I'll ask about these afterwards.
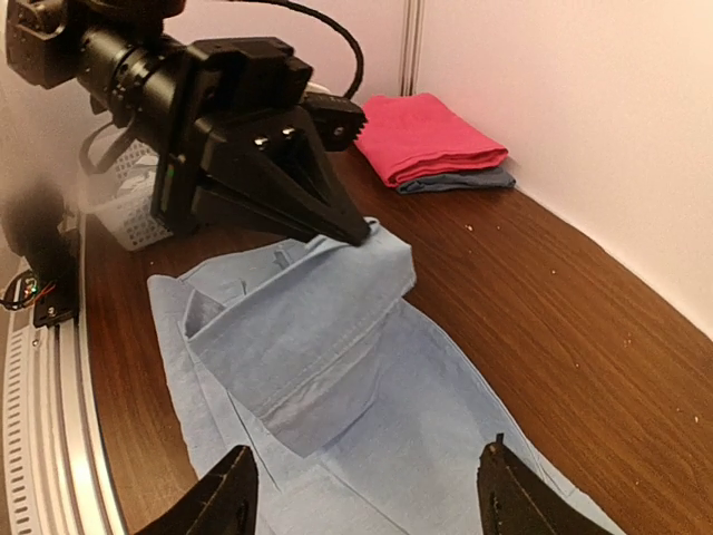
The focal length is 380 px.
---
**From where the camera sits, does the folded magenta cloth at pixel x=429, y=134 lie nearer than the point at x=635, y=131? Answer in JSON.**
{"result": false}

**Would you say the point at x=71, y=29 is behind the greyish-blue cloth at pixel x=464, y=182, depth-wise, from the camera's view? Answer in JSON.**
{"result": false}

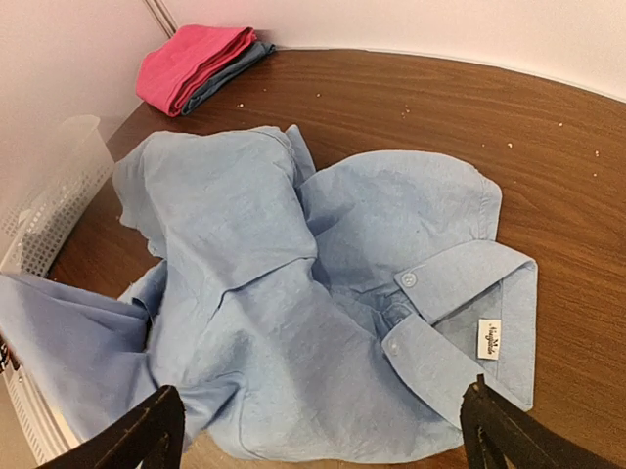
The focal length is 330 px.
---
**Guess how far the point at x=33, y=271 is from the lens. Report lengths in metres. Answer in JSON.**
{"result_m": 0.430}

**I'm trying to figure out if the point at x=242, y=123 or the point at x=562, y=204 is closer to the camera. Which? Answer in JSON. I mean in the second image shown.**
{"result": "point at x=562, y=204"}

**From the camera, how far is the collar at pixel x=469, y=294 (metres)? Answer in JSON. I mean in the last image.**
{"result_m": 0.246}

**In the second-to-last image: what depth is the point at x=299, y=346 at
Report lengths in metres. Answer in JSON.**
{"result_m": 0.166}

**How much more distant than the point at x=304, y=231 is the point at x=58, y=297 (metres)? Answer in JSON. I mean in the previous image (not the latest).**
{"result_m": 0.218}

